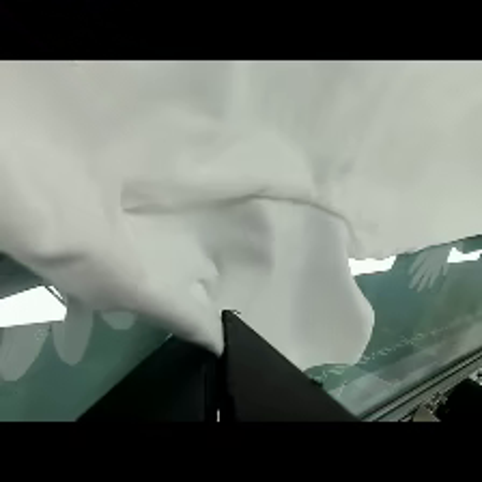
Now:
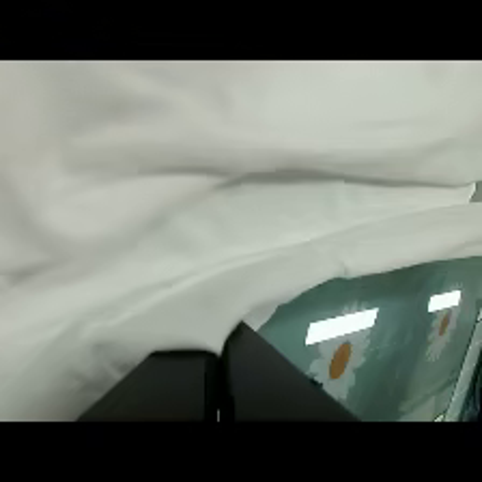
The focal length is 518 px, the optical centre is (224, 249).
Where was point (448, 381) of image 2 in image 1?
out of view
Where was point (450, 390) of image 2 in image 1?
out of view
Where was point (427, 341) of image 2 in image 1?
out of view
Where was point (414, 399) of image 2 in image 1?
out of view
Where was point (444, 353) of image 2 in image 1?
out of view
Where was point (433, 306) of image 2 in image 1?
out of view
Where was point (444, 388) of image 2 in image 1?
out of view
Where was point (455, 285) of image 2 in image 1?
out of view
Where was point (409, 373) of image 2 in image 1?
out of view
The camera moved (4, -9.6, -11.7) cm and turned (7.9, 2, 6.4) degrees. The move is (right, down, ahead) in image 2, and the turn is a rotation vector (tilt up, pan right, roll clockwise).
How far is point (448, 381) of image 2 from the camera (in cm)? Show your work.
Same point in image 1: out of view, so can't triangulate
Depth by eye ≈ 83.8 cm
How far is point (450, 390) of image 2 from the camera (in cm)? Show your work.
Same point in image 1: out of view, so can't triangulate
Depth by eye ≈ 86.3 cm
